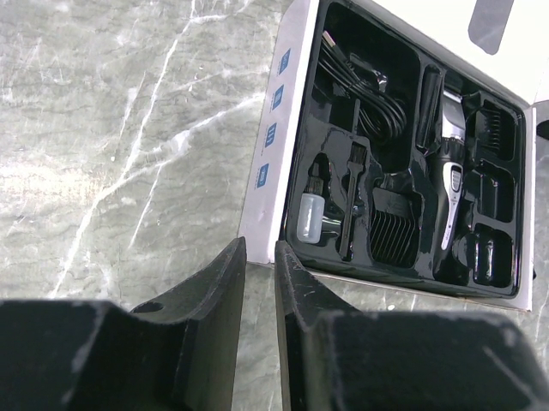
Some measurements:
In the wrist camera image, does the white box seen at (513, 72) need to be moved right or left to be at the brush seen at (355, 164)? Format: JSON
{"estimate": "left"}
Which is it for the small translucent bottle seen at (311, 209) to reach the white box seen at (513, 72): farther from the camera, or closer to it? Format: JSON
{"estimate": "farther"}
To bring the white box seen at (513, 72) to the small translucent bottle seen at (311, 209), should the robot move it toward the left or the right side of the image? Format: JSON
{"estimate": "left"}
